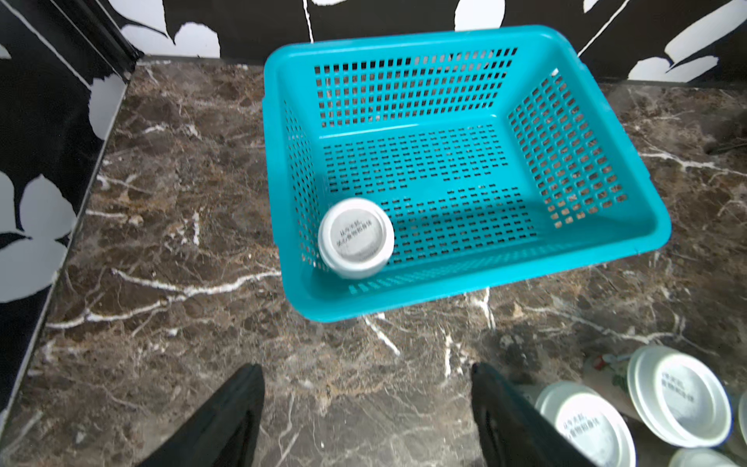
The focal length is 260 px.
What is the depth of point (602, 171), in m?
0.278
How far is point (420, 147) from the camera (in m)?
0.368
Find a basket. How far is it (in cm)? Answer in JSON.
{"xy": [477, 37], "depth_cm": 29.6}
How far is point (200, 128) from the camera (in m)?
0.356
